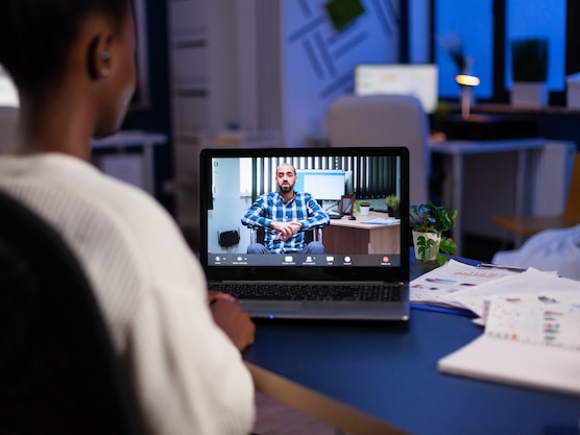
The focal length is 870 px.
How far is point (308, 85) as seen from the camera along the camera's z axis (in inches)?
211

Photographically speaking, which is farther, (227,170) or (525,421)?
(227,170)

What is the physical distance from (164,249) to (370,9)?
492 cm

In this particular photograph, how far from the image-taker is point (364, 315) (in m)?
1.42

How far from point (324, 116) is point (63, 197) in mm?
4647

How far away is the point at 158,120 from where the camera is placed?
21.0 ft

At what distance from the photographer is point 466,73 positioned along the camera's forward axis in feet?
17.1

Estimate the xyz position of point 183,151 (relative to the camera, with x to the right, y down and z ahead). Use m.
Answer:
(-0.76, -0.47, 6.18)

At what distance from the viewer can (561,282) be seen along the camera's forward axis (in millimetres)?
1601

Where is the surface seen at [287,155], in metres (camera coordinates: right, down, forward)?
(-0.01, -0.12, 1.66)

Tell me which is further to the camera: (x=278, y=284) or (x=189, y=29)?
(x=189, y=29)

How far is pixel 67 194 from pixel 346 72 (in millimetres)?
4761

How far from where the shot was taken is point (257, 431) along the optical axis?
2669 mm

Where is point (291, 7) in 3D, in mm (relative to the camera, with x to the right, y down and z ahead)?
(9, -1254, 5192)

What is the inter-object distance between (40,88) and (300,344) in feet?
1.97

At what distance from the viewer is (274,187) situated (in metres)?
1.64

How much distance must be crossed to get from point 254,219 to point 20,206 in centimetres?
87

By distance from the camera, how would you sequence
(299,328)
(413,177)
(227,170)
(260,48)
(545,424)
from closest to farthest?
(545,424) < (299,328) < (227,170) < (413,177) < (260,48)

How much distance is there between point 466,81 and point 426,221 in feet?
10.6

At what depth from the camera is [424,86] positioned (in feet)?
17.1

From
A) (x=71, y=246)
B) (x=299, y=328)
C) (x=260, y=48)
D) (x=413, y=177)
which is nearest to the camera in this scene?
(x=71, y=246)

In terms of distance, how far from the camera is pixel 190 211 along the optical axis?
6.08m

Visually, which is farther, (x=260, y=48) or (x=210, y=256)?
(x=260, y=48)
